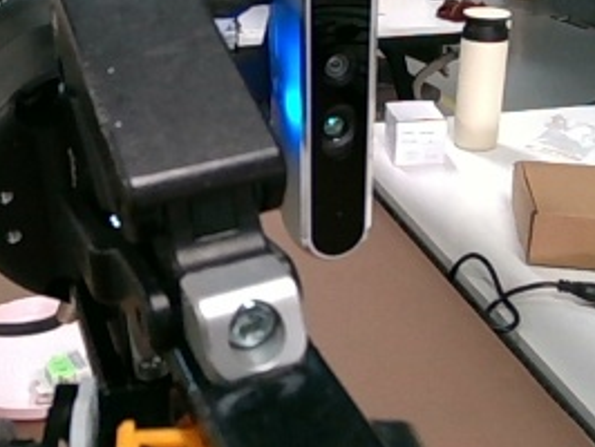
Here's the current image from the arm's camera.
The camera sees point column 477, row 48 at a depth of 132 centimetres.
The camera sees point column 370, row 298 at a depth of 96 centimetres.
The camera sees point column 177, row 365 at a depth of 17 centimetres.
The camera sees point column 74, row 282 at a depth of 24 centimetres.
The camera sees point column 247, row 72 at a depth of 25 centimetres.
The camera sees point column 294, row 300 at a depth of 16 centimetres.
